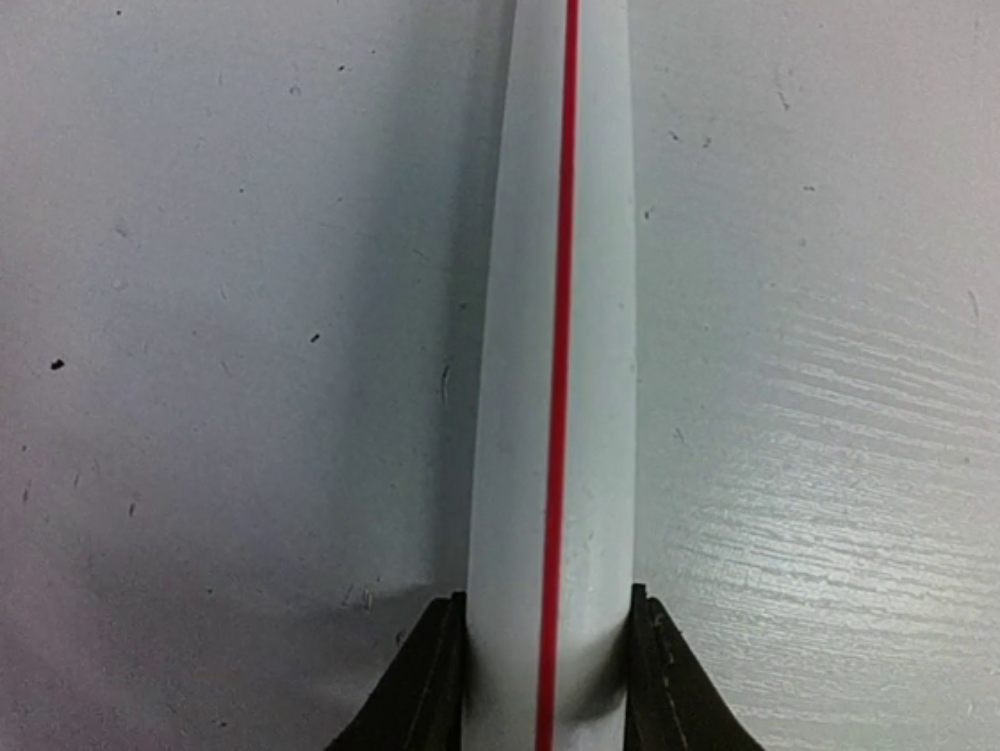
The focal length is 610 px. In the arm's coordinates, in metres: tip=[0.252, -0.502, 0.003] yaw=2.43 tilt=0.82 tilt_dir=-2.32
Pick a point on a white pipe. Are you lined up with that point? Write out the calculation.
White pipe: pixel (512, 464)
Going straight down, the gripper lands at: (550, 616)
Error right in the image ~ -0.006 m
Error up in the image ~ 0.027 m
Image right, in the arm's axes = (cos(yaw), sin(yaw)) = (cos(2.43), sin(2.43)) = (-0.757, 0.653)
Image up, in the arm's axes = (-sin(yaw), cos(yaw)) = (-0.653, -0.757)
Move = error right * image right + error up * image up = -0.006 * (-0.757, 0.653) + 0.027 * (-0.653, -0.757) = (-0.013, -0.024) m
Goal = tip + move = (0.252, -0.502) + (-0.013, -0.024) = (0.239, -0.526) m
Distance to move = sqrt((-0.013)**2 + (-0.024)**2) = 0.027 m
Lined up (within 0.02 m)? 0.027 >= 0.02, so no
